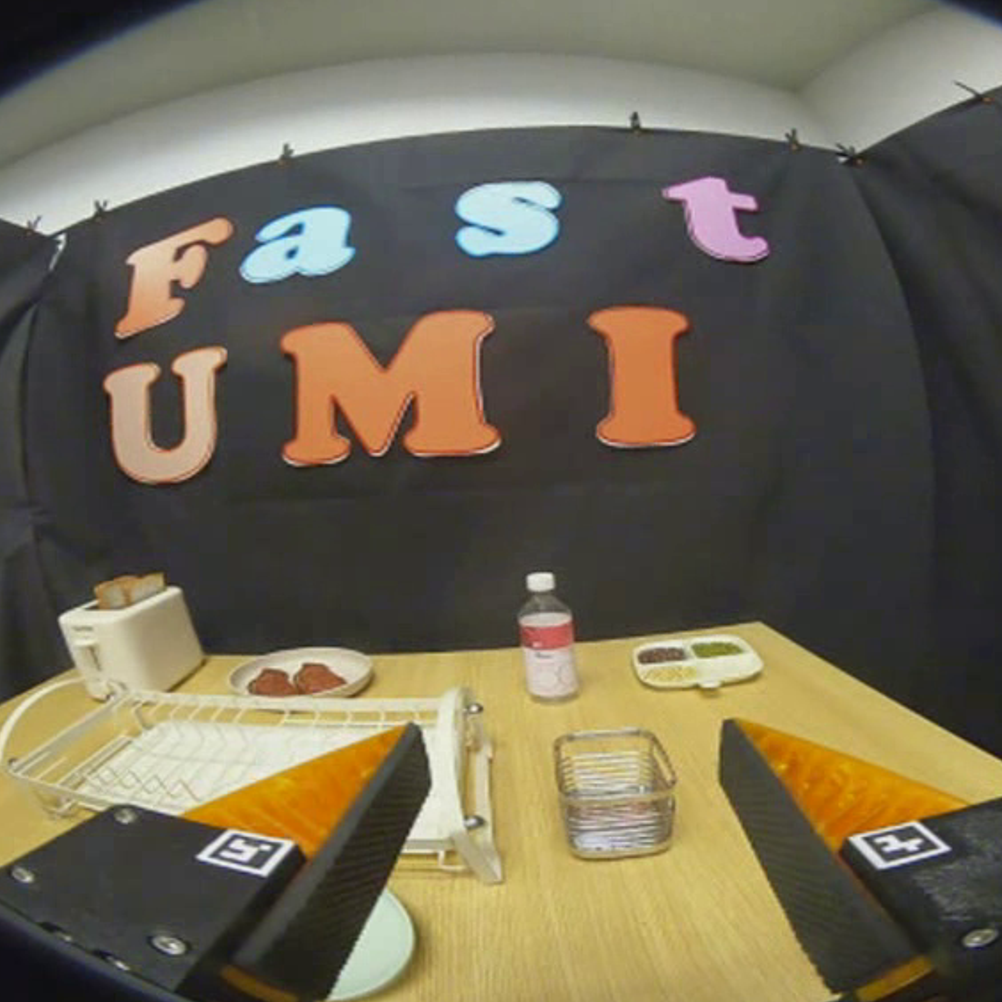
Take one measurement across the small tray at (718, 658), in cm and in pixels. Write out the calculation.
True span: about 16.6 cm
Edge pixels: (631, 661), (761, 661)
Span in pixels = 761 - 631 = 130 px
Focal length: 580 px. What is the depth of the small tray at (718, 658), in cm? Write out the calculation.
Distance from the camera = focal length * true span / span in pixels = 580 * 16.6 / 130 = 74.1 cm
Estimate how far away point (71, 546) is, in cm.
82.5
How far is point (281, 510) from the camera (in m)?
0.86
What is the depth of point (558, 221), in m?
0.83
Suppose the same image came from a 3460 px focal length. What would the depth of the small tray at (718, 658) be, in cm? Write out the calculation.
Distance from the camera = focal length * true span / span in pixels = 3460 * 16.6 / 130 = 441.8 cm
